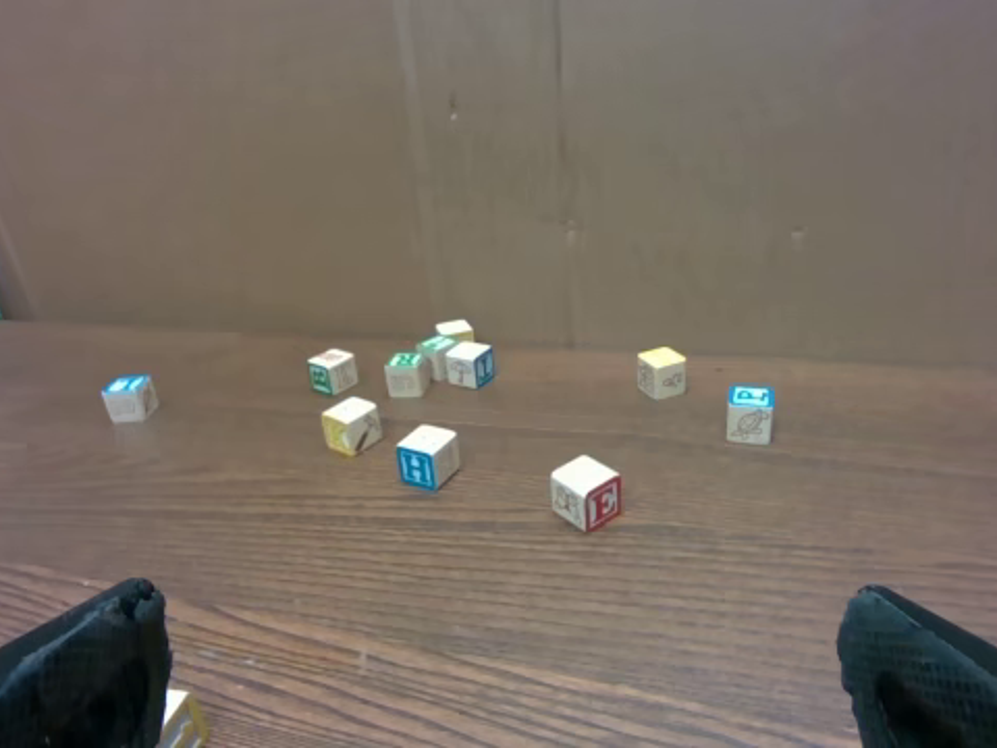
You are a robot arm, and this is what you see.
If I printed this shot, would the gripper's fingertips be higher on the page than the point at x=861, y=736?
yes
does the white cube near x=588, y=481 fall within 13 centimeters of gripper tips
no
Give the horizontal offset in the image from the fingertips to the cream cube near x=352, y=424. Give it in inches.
4.9 inches to the left
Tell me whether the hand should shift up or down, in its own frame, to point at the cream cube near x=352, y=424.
down
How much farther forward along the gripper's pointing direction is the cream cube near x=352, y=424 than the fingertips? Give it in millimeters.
362 millimeters
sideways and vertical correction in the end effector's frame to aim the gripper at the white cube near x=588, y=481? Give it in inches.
1.5 inches to the right and 6.0 inches down
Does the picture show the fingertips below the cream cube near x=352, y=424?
yes
